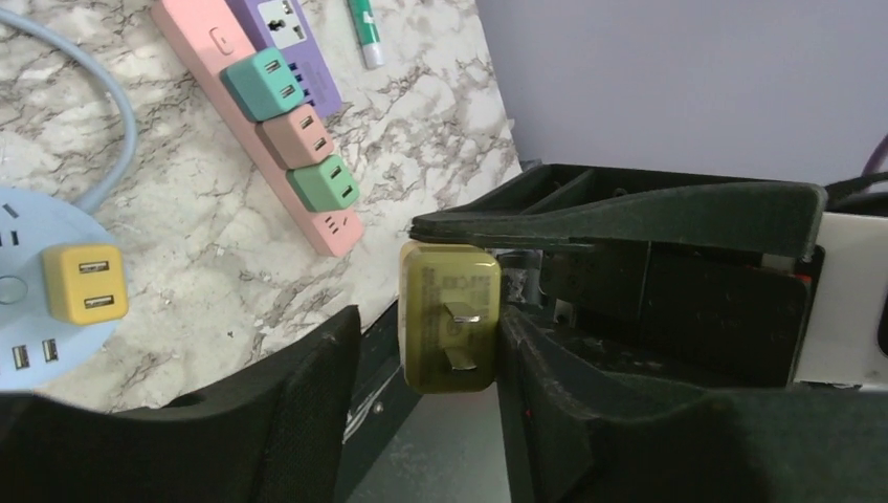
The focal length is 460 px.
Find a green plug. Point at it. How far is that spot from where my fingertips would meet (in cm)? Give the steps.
Where the fingertips would meet: at (425, 313), depth ≈ 14.9 cm
Green plug: at (322, 182), depth ≈ 34.7 cm
Forward = object depth - fingertip depth = 34.7 - 14.9 = 19.8 cm
Right of the fingertips ≈ -8.9 cm
Down from the fingertips ≈ -7.5 cm
Total distance = sqrt(forward^2 + right^2 + down^2) = sqrt(19.8^2 + (-8.9)^2 + (-7.5)^2) = 23.0 cm
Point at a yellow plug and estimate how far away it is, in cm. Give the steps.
Location: (82, 266)
Edge pixels: (80, 244), (91, 324)
Size in pixels = sqrt((91 - 80)^2 + (324 - 244)^2) = 81 px
Physical size ≈ 4.1 cm
Distance from the camera = focal length * physical size / size in pixels = 460 * 4.1 / 81 = 23.3 cm
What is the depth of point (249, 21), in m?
0.34
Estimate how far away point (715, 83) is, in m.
0.57
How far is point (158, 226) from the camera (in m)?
0.32
